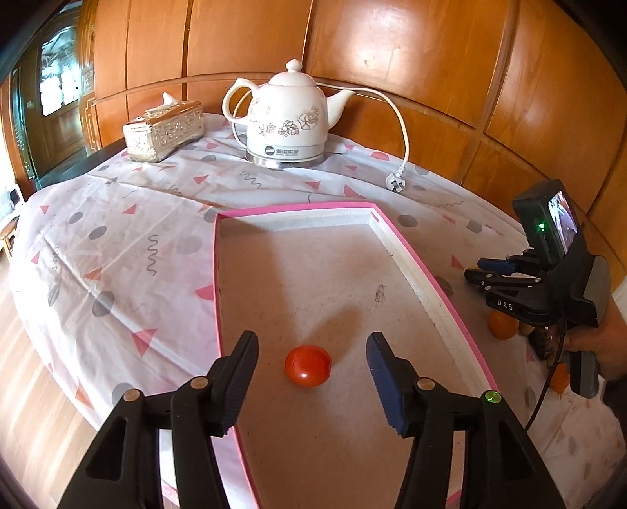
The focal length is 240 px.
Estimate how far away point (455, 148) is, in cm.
37.4
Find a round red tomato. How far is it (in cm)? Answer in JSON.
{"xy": [308, 363], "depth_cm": 14.3}
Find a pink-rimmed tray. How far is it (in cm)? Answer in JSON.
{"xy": [323, 274], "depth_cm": 22.5}
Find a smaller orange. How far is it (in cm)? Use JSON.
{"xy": [501, 324], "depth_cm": 19.5}
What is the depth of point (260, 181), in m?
0.335
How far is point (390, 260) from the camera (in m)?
0.252
